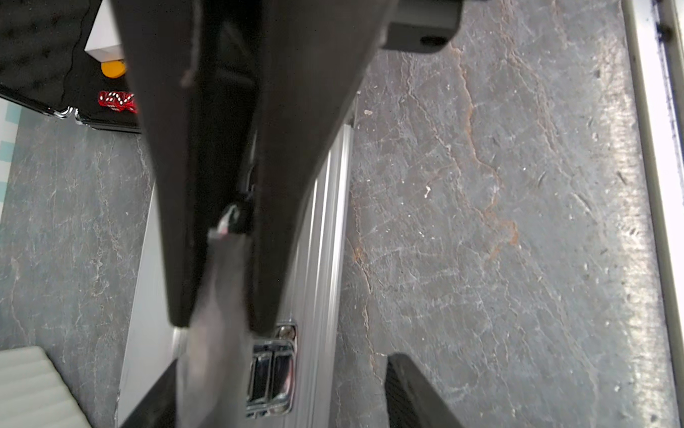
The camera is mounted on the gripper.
Q1. Length of the straight line joining point (620, 128) and point (531, 137)? I need it in millimeters. Reply in plain English.
A1. The Euclidean distance from point (620, 128) to point (531, 137) measures 43 mm.

Q2. Verify: point (520, 52) has smaller depth from the camera than point (126, 310). (Y/N)
A2. Y

Q3. Does the camera see point (620, 128) from a shorter distance than point (169, 133)? (Y/N)
A3. N

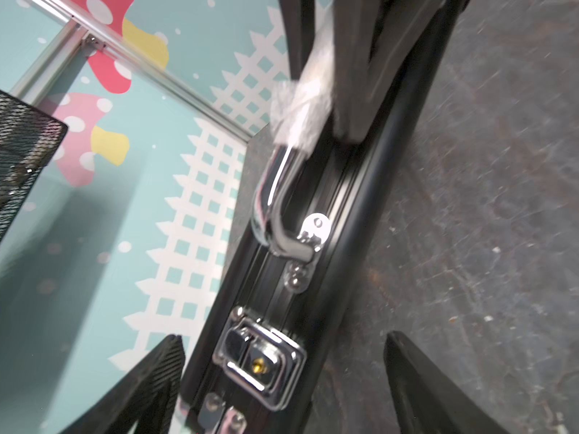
Q4. Length of the straight line joining point (394, 248) and the chrome latch seen at (258, 362)? I need it in millimeters. Reply in plain English.
A4. The Euclidean distance from point (394, 248) to the chrome latch seen at (258, 362) measures 213 mm.

Q5. Verify: point (43, 38) has smaller depth from the camera than the chrome latch seen at (258, 362). (Y/N)
A5. N

Q6. Does the camera see point (394, 248) from a shorter distance than point (246, 402)? (Y/N)
A6. N

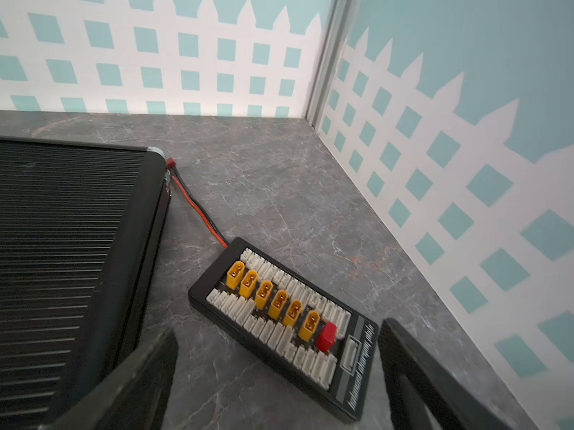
Q7. Length of the straight line joining the connector board seen at (285, 316) and point (440, 384)? I need it in millimeters. Reply in plain English.
A7. The Euclidean distance from the connector board seen at (285, 316) to point (440, 384) measures 128 mm.

Q8. Verify: point (440, 384) has smaller depth from the camera than the connector board seen at (285, 316). (Y/N)
A8. Y

Q9. Does the camera see point (374, 67) from a shorter distance than point (215, 181)? (Y/N)
A9. N

